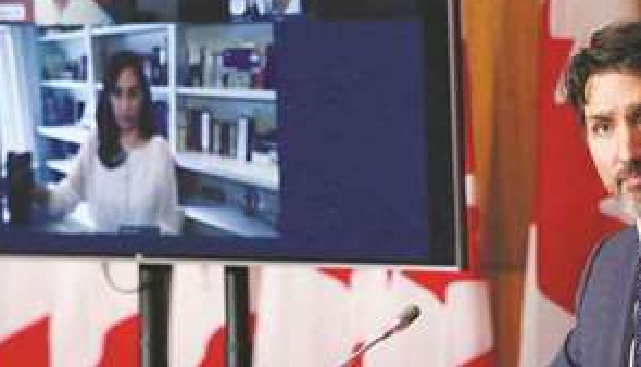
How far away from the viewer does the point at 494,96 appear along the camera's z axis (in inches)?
321

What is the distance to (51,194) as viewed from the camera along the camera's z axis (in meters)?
7.66

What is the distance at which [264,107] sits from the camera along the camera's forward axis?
279 inches

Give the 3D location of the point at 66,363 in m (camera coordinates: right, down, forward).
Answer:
(-0.64, 0.45, 9.50)

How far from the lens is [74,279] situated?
9.52 m

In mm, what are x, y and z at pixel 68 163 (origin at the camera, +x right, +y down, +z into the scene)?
(-505, -39, 7564)

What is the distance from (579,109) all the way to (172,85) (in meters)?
1.87

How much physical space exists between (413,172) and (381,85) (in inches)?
6.8

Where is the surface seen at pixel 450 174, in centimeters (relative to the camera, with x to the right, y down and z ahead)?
(24, -2, 683)

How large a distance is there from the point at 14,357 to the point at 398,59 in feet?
10.1

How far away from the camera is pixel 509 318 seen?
821 centimetres

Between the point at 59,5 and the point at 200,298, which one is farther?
the point at 200,298

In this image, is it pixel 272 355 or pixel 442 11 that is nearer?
pixel 442 11

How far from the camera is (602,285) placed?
5504 millimetres

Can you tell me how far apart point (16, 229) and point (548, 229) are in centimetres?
114

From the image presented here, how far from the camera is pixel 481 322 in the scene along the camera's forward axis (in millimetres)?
7813

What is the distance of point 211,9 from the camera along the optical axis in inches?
283

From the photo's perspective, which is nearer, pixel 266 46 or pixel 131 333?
pixel 266 46

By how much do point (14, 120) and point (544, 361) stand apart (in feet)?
3.93

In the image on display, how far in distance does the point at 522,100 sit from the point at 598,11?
0.81 meters

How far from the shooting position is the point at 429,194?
689 cm
